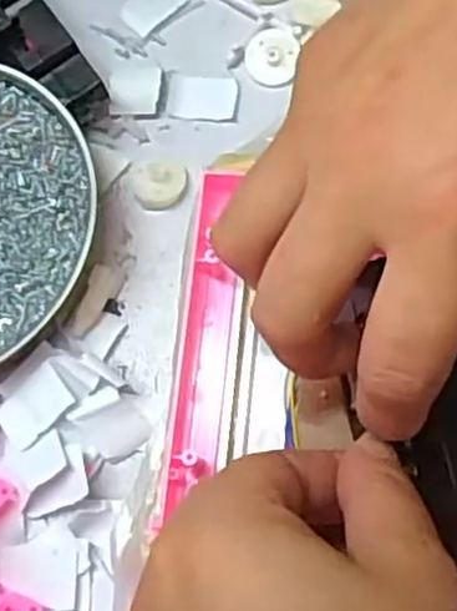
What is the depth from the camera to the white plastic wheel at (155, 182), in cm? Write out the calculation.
Opposite edges: (130, 182), (188, 182)
Actual span parallel to the image plane: about 2.4 cm
Apparent span = 188 - 130 = 58 px
Focal length: about 800 px
Distance from the camera = focal length * actual span / apparent span = 800 * 2.4 / 58 = 33.1 cm
